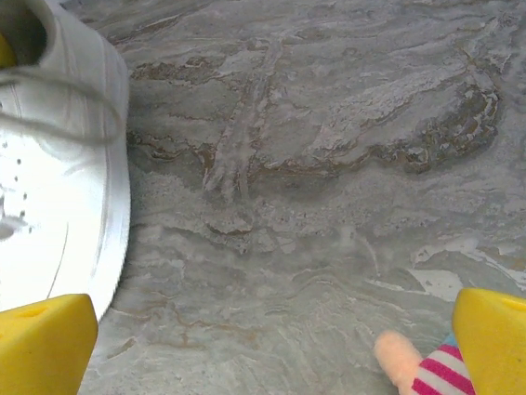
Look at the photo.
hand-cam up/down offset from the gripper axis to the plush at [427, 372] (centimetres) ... down 9.9
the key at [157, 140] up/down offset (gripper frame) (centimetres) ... no key in this image
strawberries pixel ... not visible
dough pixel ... not in this picture
